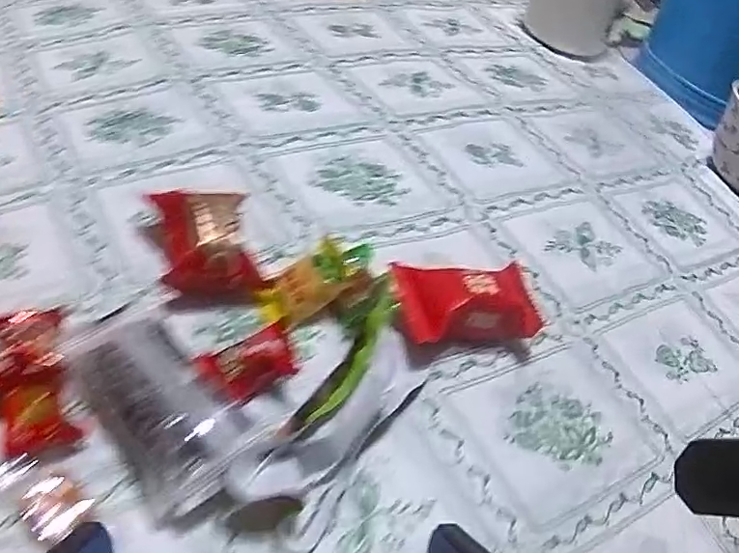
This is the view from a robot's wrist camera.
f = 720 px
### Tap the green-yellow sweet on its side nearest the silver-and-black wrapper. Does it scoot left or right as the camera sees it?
right

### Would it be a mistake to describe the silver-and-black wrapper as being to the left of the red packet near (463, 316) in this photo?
no

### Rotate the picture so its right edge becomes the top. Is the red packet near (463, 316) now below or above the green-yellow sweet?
above

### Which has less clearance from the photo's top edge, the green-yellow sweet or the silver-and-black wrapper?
the green-yellow sweet

